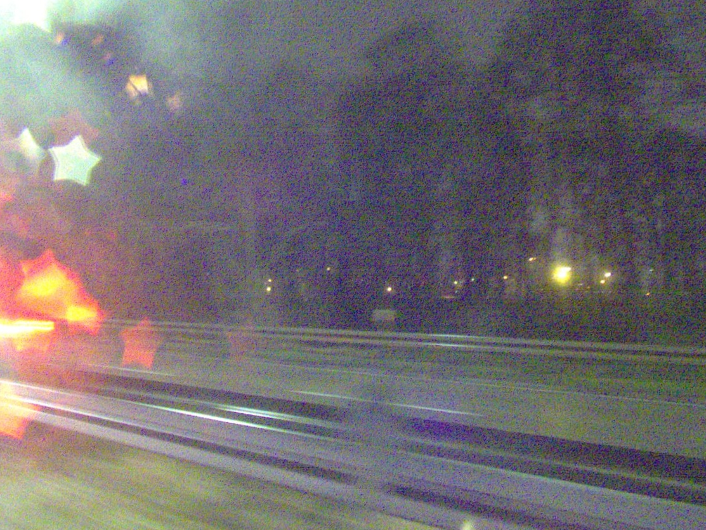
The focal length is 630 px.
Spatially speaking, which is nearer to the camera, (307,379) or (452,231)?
(307,379)

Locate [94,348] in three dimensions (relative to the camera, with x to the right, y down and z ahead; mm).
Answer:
(-4810, 1511, 11285)

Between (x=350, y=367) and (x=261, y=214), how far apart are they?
9.57m

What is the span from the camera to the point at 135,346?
18.5 m

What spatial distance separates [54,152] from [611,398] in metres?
58.2

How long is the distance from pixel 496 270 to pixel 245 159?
29.6 m

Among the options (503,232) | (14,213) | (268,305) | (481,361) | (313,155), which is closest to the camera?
(481,361)

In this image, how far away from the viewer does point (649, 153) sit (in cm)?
4596

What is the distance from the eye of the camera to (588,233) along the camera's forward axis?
33340mm

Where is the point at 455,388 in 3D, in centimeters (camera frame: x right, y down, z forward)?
(170, 205, 1108)

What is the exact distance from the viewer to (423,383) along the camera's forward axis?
11.8 metres

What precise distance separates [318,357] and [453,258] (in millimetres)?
16618

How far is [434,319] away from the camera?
31.9 meters

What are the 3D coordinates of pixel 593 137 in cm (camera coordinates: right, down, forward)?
(1168, -608, 3324)

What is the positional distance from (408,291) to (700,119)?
1470cm

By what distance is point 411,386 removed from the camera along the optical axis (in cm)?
1133

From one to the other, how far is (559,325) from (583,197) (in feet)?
27.4

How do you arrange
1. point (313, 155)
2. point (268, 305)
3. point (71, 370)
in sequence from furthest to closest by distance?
point (313, 155) > point (268, 305) > point (71, 370)

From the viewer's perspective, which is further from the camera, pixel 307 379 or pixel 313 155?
pixel 313 155

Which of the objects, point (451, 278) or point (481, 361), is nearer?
point (481, 361)

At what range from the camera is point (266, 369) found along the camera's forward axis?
44.8 ft

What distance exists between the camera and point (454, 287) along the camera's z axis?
30812 mm

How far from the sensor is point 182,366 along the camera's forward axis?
44.3 feet
